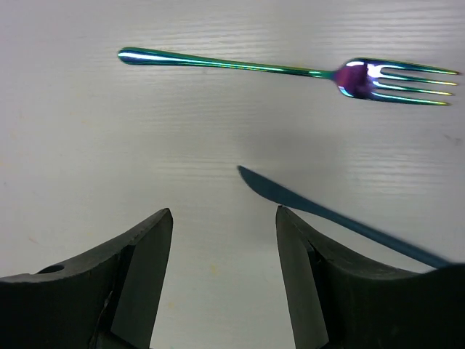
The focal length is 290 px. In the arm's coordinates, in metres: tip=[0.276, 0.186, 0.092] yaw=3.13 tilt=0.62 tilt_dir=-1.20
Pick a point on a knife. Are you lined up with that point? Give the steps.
Knife: at (267, 188)
Spot straight below the gripper: (250, 176)
Error right in the picture ≈ 0.012 m
Error up in the picture ≈ -0.009 m
Picture right, in the arm's axes = (cos(yaw), sin(yaw)) = (cos(3.13), sin(3.13)) = (-1.000, 0.012)
Picture up, in the arm's axes = (-sin(yaw), cos(yaw)) = (-0.012, -1.000)
Move = error right × picture right + error up × picture up = 0.012 × (-1.000, 0.012) + (-0.009) × (-0.012, -1.000) = (-0.012, 0.009) m
Target = tip + move = (0.276, 0.186) + (-0.012, 0.009) = (0.264, 0.195) m
Length of the move = √((-0.012)² + 0.009²) = 0.015 m
Lined up (within 0.02 m)? 0.015 < 0.02, so yes
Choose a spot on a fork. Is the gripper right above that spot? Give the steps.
Fork: at (360, 78)
Spot straight below the gripper: (250, 176)
Error right in the picture ≈ 0.067 m
Error up in the picture ≈ 0.067 m
Picture right, in the arm's axes = (cos(yaw), sin(yaw)) = (cos(3.13), sin(3.13)) = (-1.000, 0.012)
Picture up, in the arm's axes = (-sin(yaw), cos(yaw)) = (-0.012, -1.000)
Move = error right × picture right + error up × picture up = 0.067 × (-1.000, 0.012) + 0.067 × (-0.012, -1.000) = (-0.068, -0.066) m
Target = tip + move = (0.276, 0.186) + (-0.068, -0.066) = (0.208, 0.120) m
Length of the move = √((-0.068)² + (-0.066)²) = 0.095 m
Lined up (within 0.02 m)? 0.095 ≥ 0.02, so no
